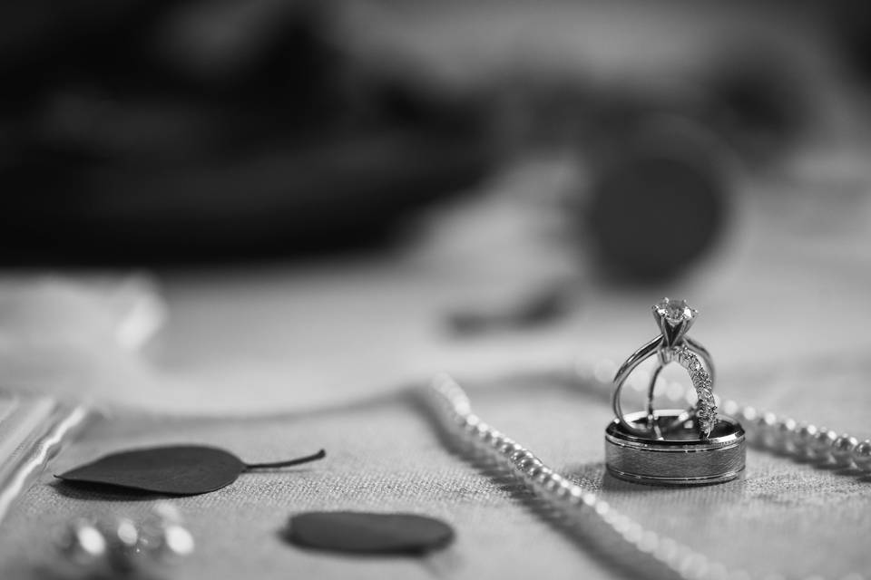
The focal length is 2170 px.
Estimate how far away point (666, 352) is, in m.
0.365
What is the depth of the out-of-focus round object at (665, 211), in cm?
62.9
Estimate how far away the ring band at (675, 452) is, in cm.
35.9
